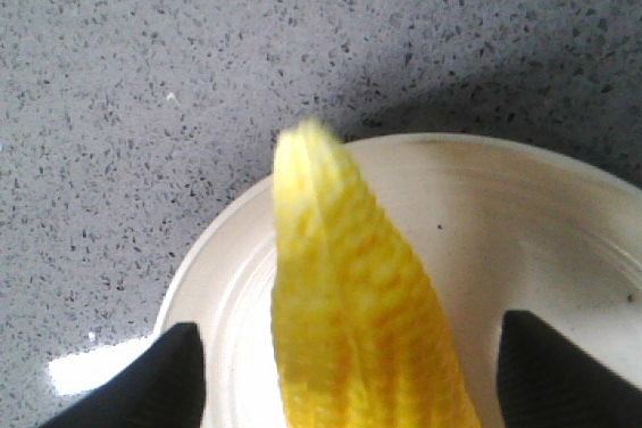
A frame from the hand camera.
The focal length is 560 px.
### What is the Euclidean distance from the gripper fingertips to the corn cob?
0.3 inches

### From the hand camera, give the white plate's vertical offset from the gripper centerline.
up 0.6 inches

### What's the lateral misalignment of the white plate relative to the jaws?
right 2.1 inches

